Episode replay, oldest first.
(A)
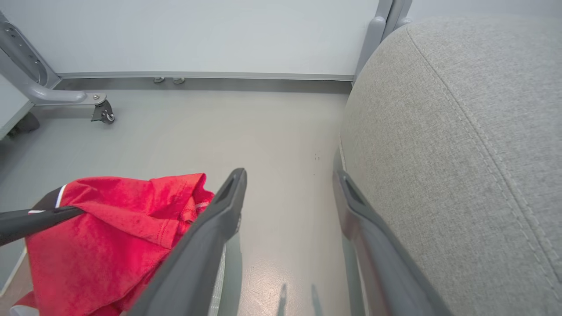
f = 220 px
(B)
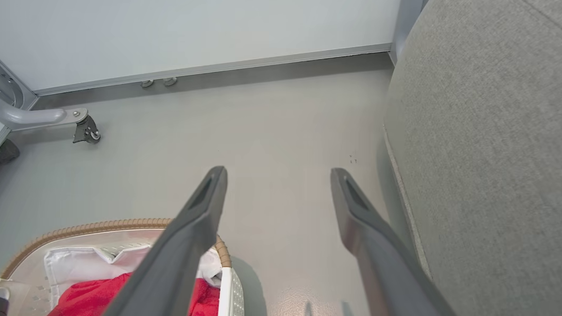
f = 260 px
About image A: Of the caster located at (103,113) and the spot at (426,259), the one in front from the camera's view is the spot at (426,259).
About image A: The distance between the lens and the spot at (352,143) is 0.347 m.
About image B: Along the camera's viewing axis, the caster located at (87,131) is 0.579 m out.
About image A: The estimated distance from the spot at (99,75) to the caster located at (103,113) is 0.166 m.
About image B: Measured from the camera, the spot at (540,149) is 0.145 m away.
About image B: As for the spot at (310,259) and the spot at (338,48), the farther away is the spot at (338,48).
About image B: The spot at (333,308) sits 0.363 m from the camera.
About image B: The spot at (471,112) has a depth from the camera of 0.193 m.
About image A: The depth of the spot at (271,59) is 0.599 m.
